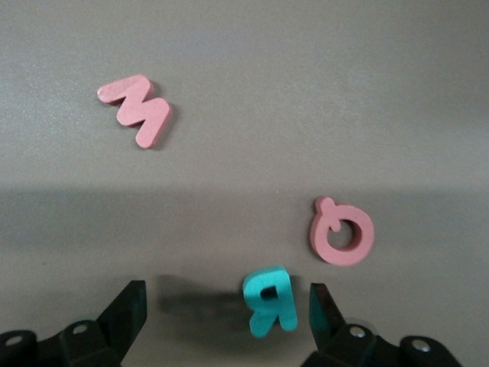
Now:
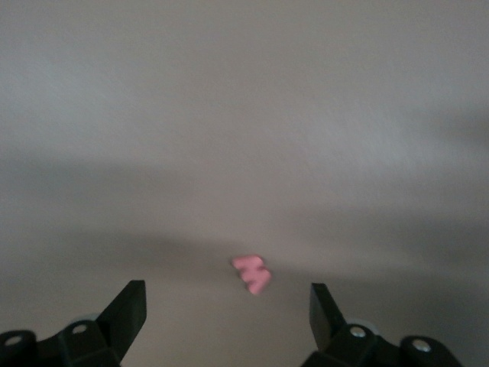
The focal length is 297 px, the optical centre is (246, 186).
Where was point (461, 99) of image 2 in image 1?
out of view
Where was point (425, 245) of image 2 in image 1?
[452, 27]
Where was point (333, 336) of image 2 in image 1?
on the gripper
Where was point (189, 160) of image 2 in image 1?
out of view
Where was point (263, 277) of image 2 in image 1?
[164, 116]
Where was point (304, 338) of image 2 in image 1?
[263, 229]
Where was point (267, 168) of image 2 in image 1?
out of view
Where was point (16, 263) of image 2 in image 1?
out of view
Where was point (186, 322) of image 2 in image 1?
[42, 229]
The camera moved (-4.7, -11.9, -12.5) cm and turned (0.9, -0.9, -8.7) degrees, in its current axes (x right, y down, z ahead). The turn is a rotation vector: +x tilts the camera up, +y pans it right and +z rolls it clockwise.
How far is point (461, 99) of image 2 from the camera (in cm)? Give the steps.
Match in image 1: out of view, so can't triangulate
Depth ≈ 26.5 cm
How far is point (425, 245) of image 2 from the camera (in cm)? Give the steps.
Match in image 1: (452, 27)
Lens distortion: small
Without the rotation = (452, 27) rotated by (-0.9, 0.9, 8.7) degrees = (479, 64)
Shift in y = 64 - 245 = -181 px
Pixels from centre = 64 - 186 = -122 px
Depth = (focal length · move down - pixels from centre · move ahead) / shift = (297 · (-11.9) - (-122) · (-12.5)) / (-181) = (-3534.3 - 1525) / (-181) = -5059.3 / (-181) = 28.0 cm
